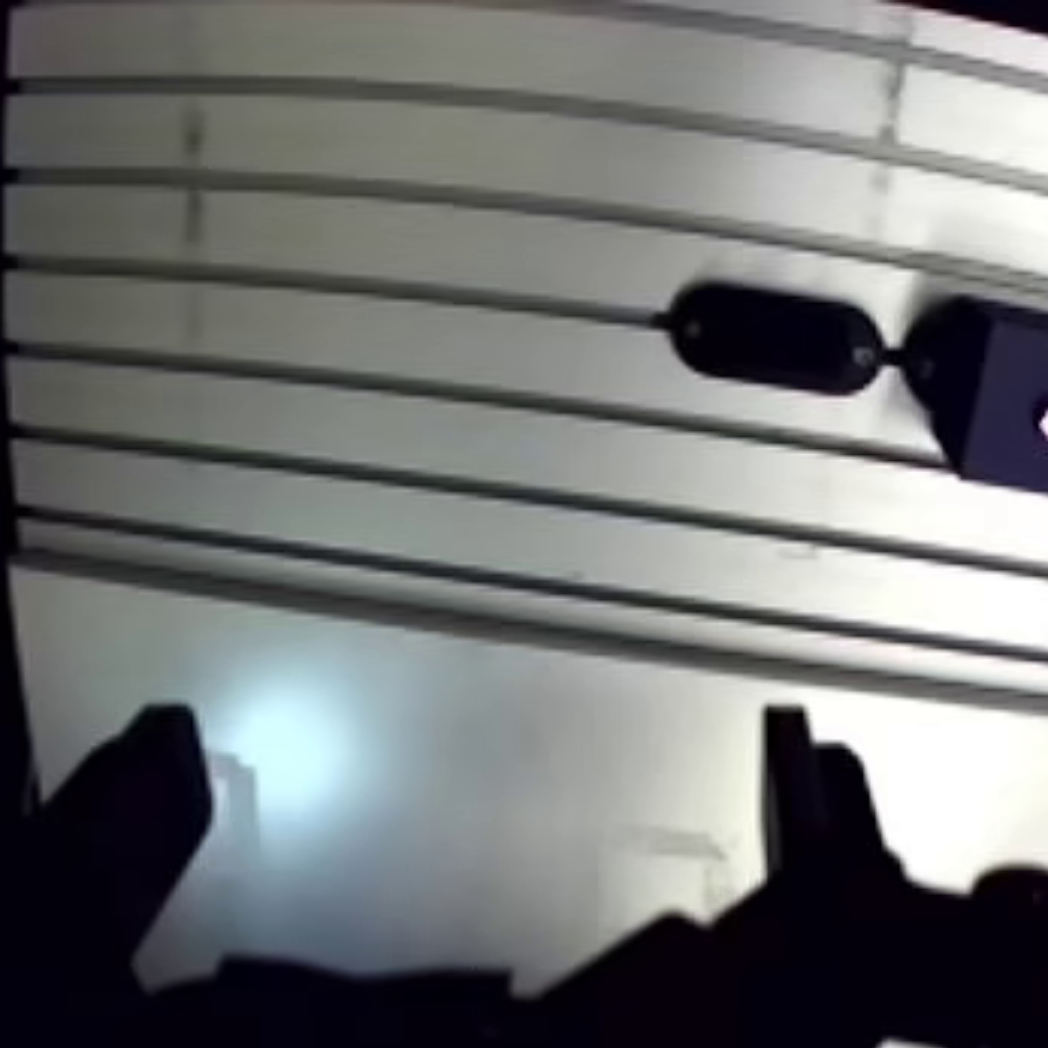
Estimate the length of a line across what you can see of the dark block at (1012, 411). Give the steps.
Real size ≈ 8.0 cm
Edge pixels: (999, 485), (1031, 313)
Apparent size = sqrt((1031 - 999)^2 + (485 - 313)^2) = 175 px
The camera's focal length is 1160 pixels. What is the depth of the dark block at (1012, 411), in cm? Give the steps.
Distance from the camera = focal length * real size / apparent size = 1160 * 8.0 / 175 = 53.0 cm
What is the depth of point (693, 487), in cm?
59.3
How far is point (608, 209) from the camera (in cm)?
54.2
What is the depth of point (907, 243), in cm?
53.7
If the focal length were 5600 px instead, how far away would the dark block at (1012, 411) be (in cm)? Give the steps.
Distance from the camera = focal length * real size / apparent size = 5600 * 8.0 / 175 = 256.0 cm
